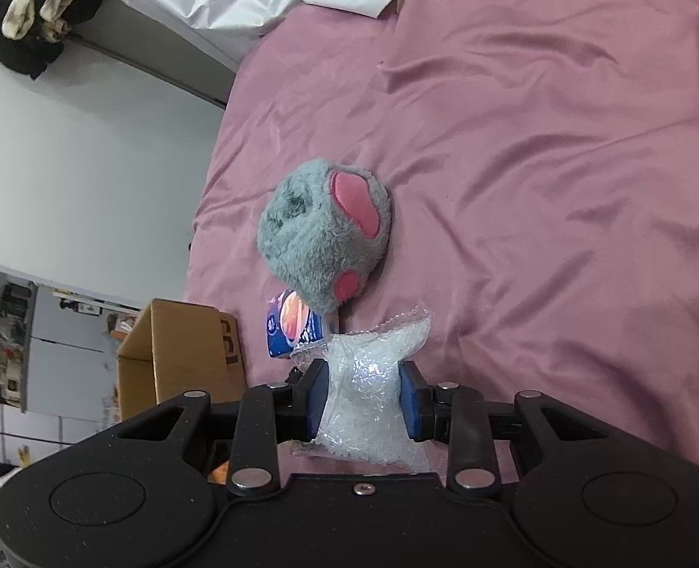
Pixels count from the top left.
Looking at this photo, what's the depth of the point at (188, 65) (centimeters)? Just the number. 119.8
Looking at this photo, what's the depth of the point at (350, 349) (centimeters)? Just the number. 14.9
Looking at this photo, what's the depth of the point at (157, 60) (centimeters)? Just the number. 116.0
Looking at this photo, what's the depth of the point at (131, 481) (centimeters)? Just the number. 5.0
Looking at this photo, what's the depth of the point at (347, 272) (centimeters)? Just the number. 22.4
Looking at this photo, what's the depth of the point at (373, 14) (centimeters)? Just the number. 30.4
